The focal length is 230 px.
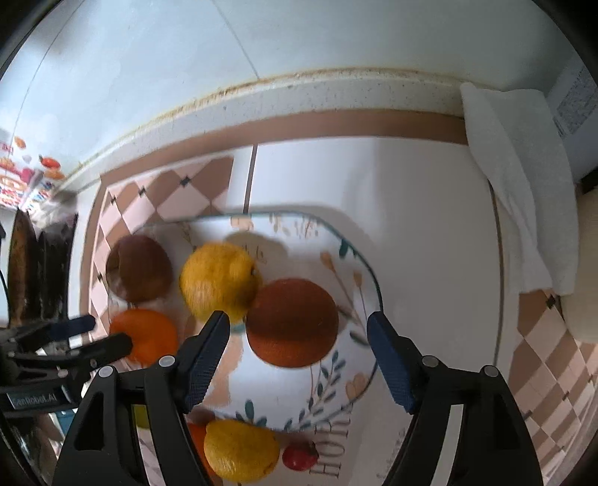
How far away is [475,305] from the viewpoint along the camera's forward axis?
0.456 ft

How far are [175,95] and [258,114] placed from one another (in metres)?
0.097

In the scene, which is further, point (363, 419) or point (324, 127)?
point (324, 127)

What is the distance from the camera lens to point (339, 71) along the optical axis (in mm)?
154

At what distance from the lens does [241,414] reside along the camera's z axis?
0.144 metres

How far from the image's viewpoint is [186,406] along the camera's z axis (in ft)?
0.185

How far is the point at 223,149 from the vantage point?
0.724ft

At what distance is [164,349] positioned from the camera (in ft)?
0.504

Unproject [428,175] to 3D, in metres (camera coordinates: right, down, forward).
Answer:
(0.111, -0.066, 0.165)

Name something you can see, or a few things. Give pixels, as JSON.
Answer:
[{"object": "dark orange", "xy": [293, 322]}]

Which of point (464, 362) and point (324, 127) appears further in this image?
point (324, 127)

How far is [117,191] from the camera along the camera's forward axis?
0.885 ft

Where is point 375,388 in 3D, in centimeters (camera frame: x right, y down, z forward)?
(6.0, 10.3, 14.9)

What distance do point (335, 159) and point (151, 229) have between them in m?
0.187

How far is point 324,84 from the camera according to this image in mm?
163

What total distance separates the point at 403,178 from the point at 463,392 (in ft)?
0.539

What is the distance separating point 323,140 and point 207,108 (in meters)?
0.126

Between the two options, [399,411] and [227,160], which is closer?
[399,411]
